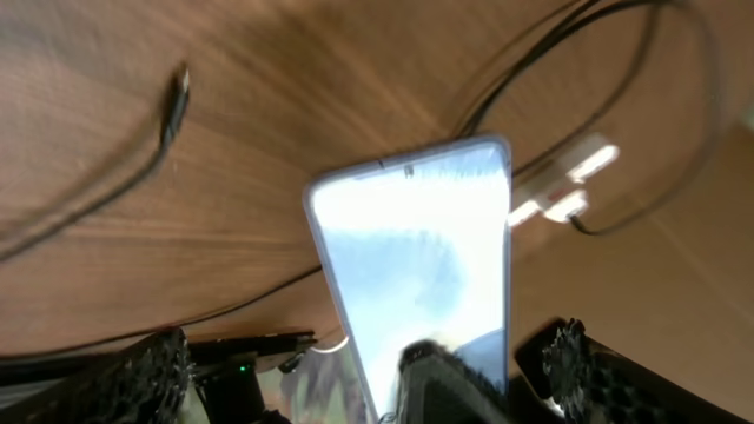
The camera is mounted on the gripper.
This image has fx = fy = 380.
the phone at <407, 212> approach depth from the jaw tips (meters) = 0.053
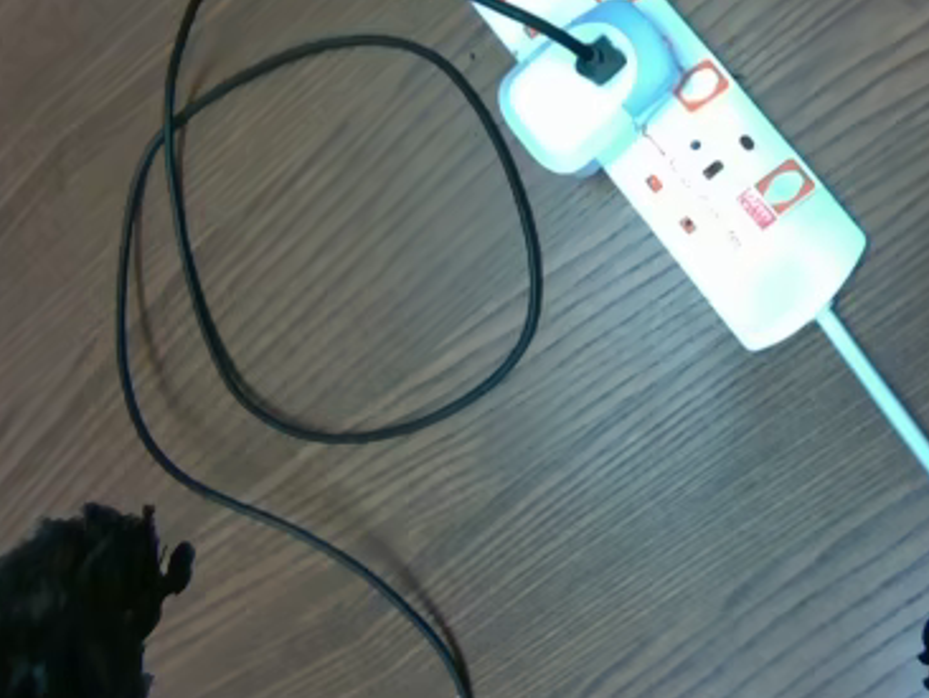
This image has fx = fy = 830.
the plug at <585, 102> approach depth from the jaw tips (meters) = 0.239
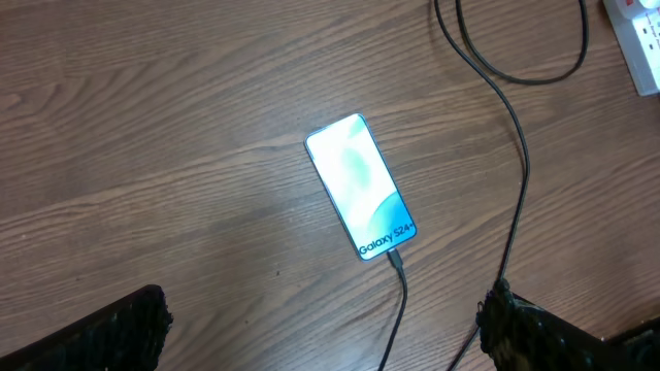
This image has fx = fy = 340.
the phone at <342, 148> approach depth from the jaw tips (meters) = 0.293
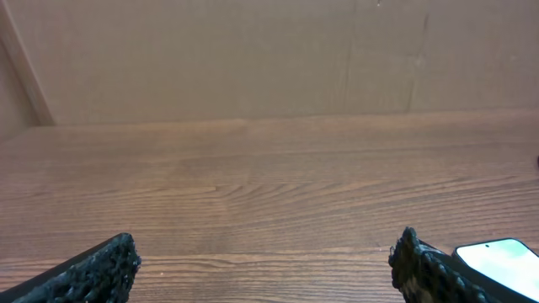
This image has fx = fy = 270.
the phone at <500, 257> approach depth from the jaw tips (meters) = 0.127
